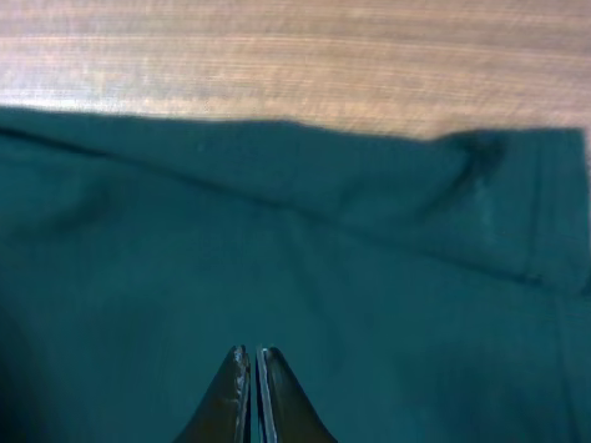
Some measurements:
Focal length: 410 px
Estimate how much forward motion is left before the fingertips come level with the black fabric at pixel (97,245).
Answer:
I'd say 0.111 m.
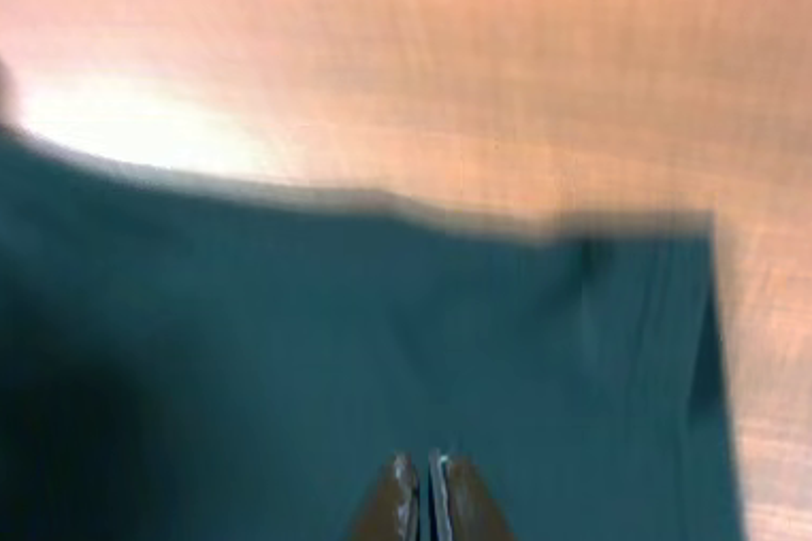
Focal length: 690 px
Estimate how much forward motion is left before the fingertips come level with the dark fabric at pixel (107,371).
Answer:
I'd say 0.168 m.
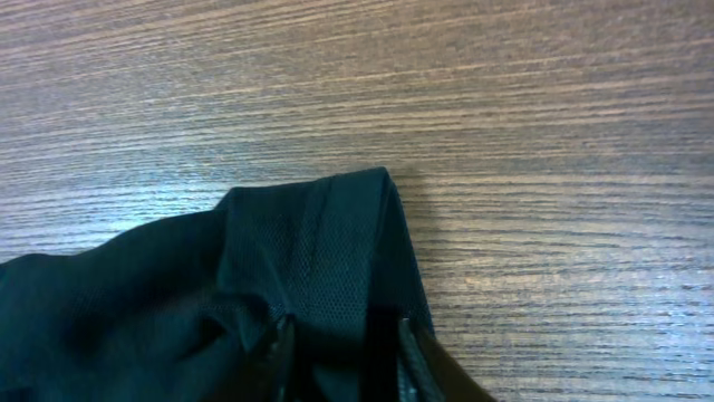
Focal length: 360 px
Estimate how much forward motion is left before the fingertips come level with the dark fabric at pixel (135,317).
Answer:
I'd say 0.019 m.
